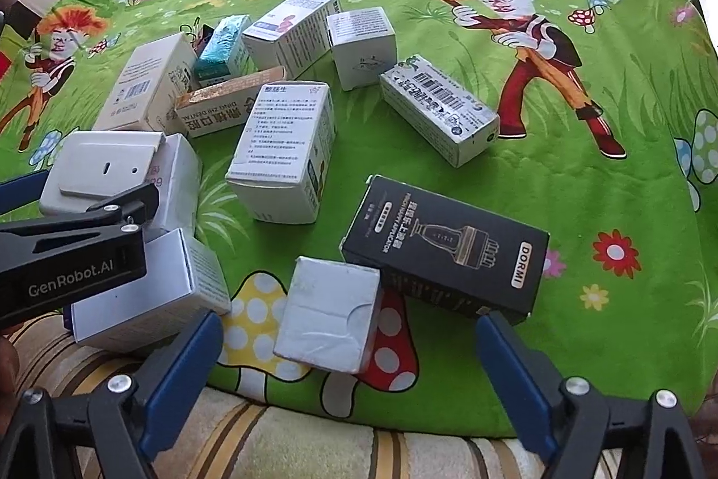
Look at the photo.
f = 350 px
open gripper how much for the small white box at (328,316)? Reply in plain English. I'd say 3.5 centimeters.
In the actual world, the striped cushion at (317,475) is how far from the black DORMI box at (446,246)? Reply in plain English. That's roughly 10.7 centimeters.
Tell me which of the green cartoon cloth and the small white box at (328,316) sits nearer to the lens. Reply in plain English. Should be the small white box.
